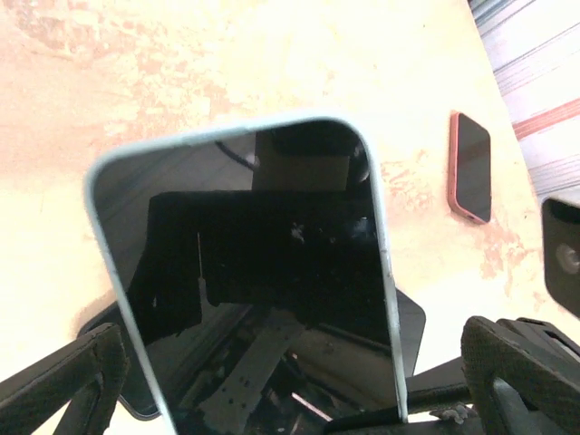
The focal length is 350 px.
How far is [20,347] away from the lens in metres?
0.20

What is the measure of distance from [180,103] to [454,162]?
1.135ft

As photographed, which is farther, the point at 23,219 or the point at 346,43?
the point at 346,43

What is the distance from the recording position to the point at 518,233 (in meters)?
0.51

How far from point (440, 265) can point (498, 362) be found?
35.4cm

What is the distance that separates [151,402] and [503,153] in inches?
22.38

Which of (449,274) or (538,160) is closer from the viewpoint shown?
(449,274)

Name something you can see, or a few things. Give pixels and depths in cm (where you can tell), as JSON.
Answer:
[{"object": "red-cased phone", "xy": [471, 167], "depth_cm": 46.7}, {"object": "pale blue phone case", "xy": [255, 273]}]

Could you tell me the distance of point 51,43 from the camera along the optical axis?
24.7cm

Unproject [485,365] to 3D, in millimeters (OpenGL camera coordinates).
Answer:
(46, -35, -82)

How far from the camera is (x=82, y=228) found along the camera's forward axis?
0.23 metres

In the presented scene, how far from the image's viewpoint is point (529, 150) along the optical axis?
622 mm

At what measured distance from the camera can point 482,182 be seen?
0.47 m

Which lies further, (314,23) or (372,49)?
(372,49)

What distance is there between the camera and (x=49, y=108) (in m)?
0.24

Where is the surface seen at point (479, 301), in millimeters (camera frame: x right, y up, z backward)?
(236, -105, -428)

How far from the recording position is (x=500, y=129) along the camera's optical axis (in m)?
0.55

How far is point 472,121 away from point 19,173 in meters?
0.52
